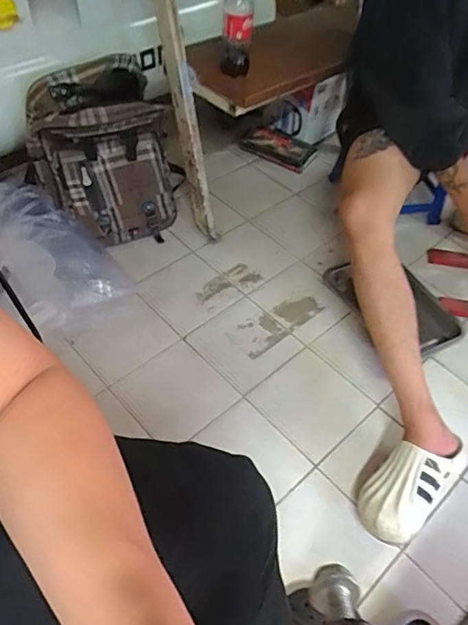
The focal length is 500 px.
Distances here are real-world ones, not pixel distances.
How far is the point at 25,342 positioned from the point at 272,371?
2.530ft

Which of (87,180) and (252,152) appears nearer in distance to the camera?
(87,180)

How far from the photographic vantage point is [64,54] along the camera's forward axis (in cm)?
105.5

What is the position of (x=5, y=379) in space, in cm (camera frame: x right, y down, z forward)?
(-14.0, 4.1, 30.6)

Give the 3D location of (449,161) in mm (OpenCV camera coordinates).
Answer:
(431, -302, 1004)

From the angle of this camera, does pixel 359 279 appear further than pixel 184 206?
No

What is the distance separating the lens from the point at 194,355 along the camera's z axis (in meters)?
1.07

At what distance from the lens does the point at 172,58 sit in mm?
966

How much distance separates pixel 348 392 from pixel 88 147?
76.0 cm

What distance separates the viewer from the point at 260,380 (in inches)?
41.24

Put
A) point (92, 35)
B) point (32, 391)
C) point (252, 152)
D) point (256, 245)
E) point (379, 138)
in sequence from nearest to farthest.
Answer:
point (32, 391), point (379, 138), point (92, 35), point (256, 245), point (252, 152)

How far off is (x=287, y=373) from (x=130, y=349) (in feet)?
1.13

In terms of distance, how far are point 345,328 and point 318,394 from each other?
17.3 centimetres

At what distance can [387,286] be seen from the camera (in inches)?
35.44

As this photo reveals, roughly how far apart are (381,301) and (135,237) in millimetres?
594

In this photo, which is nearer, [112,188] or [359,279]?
[359,279]

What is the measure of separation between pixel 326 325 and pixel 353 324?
5.9 cm

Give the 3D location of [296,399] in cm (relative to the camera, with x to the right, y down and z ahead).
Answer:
(12.8, 17.8, 103.0)

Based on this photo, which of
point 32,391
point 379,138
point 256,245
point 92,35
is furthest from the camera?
point 256,245

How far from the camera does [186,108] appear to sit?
40.34 inches

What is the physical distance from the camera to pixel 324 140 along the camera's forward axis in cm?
136.3

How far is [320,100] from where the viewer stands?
1.28 m

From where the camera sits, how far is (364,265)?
92.0 centimetres
